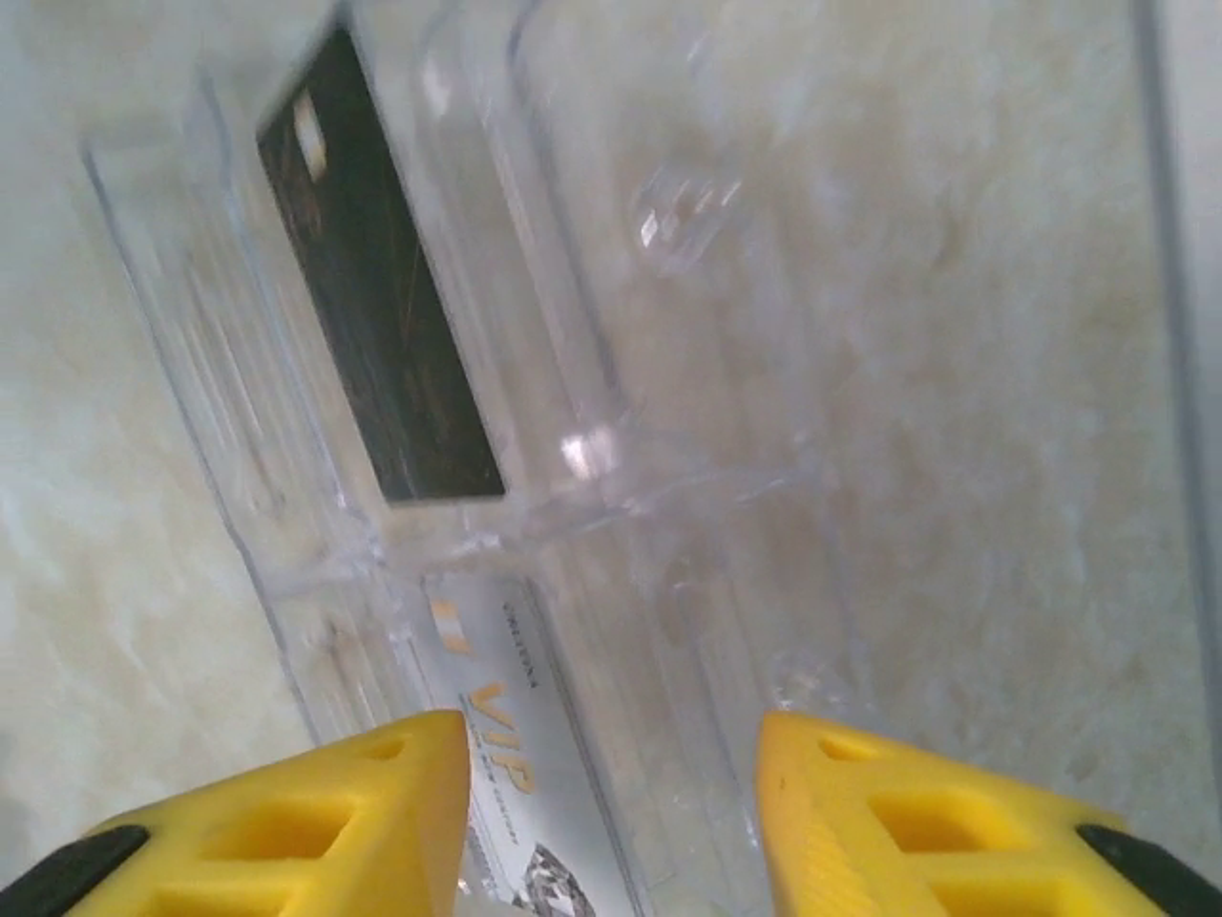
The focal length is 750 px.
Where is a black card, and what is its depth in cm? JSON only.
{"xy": [384, 325], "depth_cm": 13.6}
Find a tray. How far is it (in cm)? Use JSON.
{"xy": [575, 383], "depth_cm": 21.7}
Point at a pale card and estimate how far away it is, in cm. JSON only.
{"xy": [506, 767], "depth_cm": 15.1}
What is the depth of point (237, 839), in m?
0.066
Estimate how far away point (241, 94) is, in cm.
18.1
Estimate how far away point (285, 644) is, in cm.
19.0
